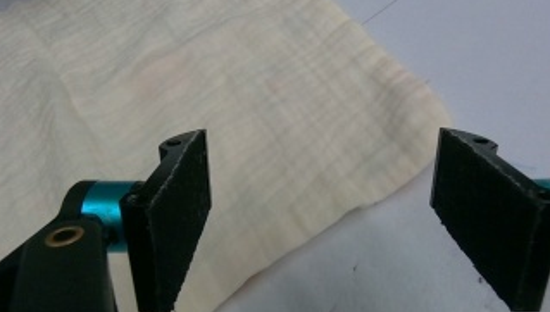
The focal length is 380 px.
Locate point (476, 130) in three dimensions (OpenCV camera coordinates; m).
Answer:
(0.092, -0.012, 0.167)

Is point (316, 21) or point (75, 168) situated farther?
point (316, 21)

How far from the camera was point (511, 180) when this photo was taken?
0.072 metres

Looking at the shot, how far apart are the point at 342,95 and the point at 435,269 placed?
0.092 metres

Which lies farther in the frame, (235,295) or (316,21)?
(316,21)

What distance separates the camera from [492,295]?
0.438 feet

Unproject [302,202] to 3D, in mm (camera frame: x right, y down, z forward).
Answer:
(12, 20, 165)

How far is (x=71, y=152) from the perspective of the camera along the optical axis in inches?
7.97

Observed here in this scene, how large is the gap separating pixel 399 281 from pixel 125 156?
0.469ft

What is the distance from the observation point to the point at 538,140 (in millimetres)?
160

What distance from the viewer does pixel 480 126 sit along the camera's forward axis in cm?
16.8

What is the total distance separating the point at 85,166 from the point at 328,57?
0.141 metres

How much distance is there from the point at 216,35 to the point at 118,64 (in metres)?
0.064

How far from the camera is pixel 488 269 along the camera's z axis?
0.257ft

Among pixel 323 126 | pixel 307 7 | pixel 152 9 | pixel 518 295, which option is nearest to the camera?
pixel 518 295

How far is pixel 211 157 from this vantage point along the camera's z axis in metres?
0.185

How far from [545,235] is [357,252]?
88mm

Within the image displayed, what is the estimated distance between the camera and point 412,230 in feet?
0.492

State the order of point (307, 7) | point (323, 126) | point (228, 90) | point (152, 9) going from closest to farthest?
1. point (323, 126)
2. point (228, 90)
3. point (307, 7)
4. point (152, 9)

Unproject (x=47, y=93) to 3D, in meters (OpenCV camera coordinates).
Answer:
(-0.140, -0.038, 0.230)

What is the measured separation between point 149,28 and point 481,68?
0.202 metres

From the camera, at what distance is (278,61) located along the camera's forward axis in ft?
0.689

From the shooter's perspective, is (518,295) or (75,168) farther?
(75,168)
